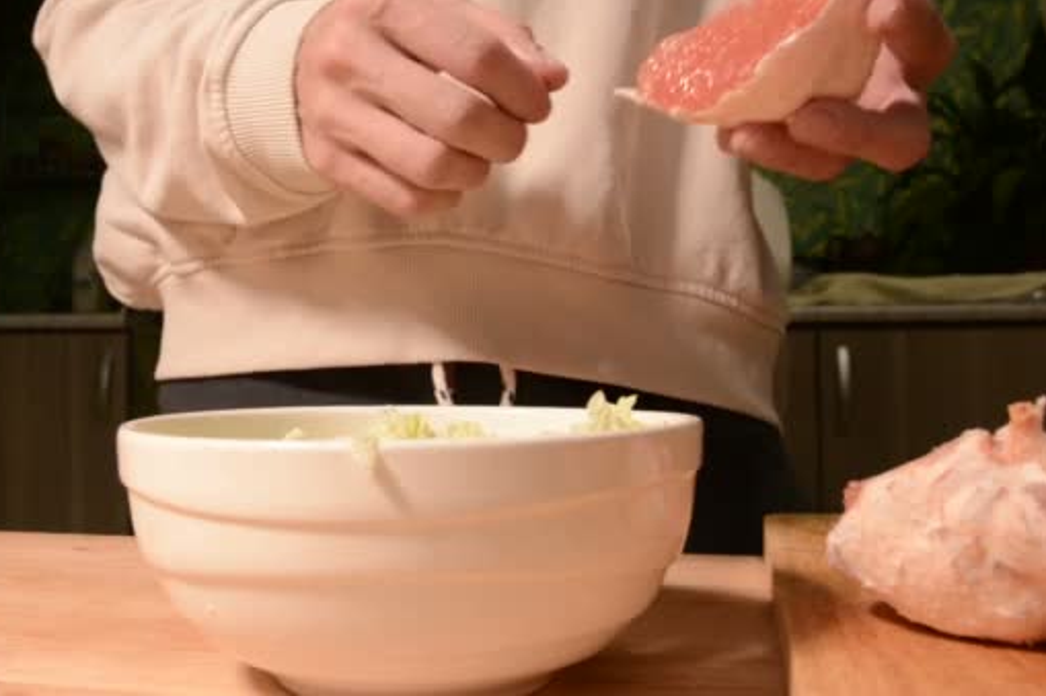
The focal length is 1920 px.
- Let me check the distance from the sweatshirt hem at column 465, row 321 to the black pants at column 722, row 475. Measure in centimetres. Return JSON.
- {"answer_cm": 20.7}
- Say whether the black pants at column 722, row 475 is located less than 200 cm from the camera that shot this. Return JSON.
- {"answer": true}
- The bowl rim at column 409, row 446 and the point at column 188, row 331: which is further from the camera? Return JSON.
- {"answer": "point at column 188, row 331"}
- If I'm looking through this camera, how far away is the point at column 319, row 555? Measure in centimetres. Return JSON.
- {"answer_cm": 76.4}
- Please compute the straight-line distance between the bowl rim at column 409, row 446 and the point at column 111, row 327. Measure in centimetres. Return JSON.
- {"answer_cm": 173.2}
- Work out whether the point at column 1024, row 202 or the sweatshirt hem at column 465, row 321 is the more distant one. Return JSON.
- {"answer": "point at column 1024, row 202"}
